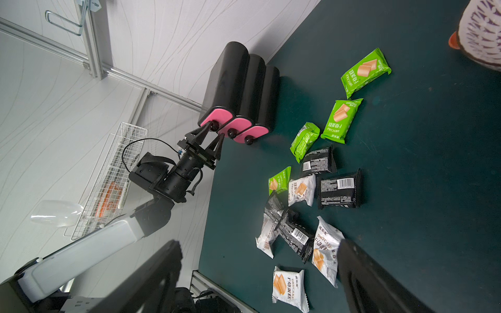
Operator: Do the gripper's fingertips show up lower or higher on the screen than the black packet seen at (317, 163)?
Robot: lower
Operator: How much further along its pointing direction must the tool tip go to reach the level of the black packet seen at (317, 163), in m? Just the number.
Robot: 0.22
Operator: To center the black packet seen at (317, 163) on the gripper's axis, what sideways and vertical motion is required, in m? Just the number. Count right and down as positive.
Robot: 0.11, 0.07
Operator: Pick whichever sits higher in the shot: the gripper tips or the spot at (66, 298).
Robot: the gripper tips
